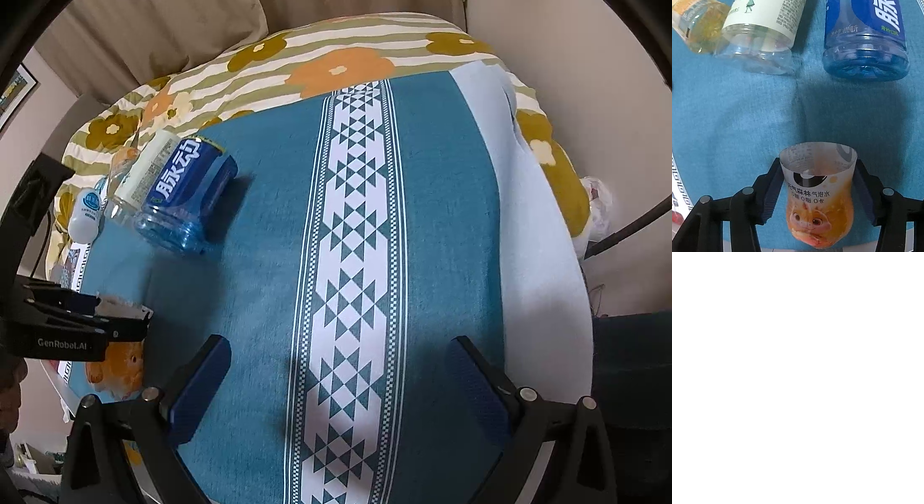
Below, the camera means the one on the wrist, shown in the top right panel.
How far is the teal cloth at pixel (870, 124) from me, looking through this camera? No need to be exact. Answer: Around 13 cm.
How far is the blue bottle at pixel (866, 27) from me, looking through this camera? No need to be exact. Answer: Around 7 cm.
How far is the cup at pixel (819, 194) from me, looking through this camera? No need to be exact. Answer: Around 9 cm.
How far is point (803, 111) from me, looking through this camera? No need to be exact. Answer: Around 14 cm.
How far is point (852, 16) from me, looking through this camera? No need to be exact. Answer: Around 7 cm.
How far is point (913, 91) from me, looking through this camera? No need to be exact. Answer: Around 12 cm.
